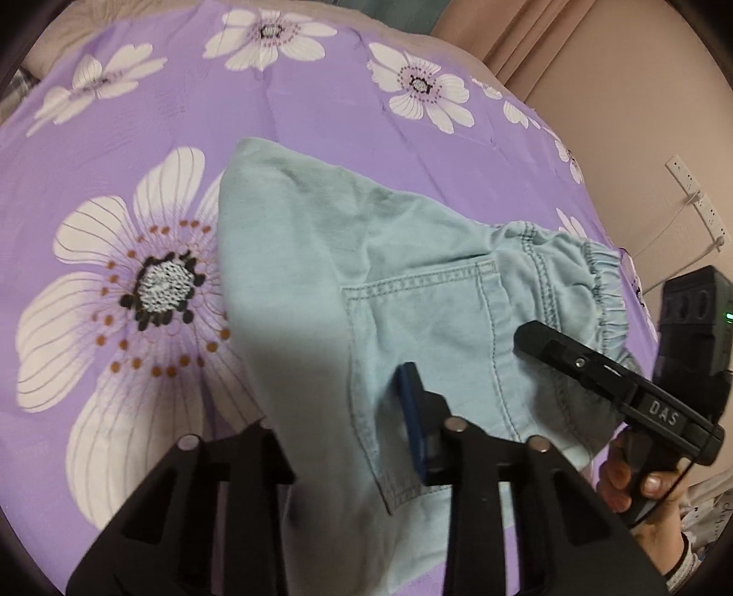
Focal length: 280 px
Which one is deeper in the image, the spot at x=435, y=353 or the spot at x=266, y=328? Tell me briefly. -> I'd go with the spot at x=435, y=353.
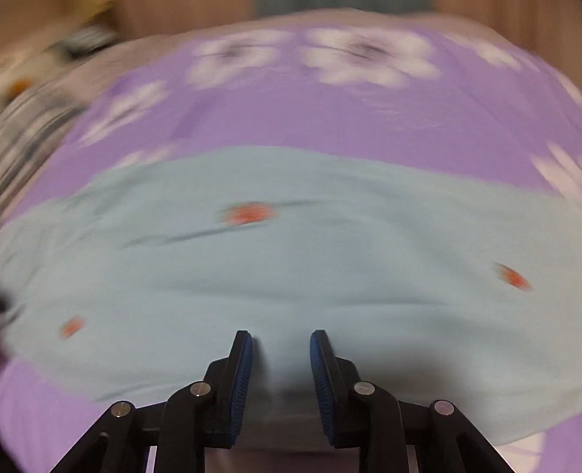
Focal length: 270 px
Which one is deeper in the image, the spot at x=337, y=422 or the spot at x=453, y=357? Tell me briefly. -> I'd go with the spot at x=453, y=357.
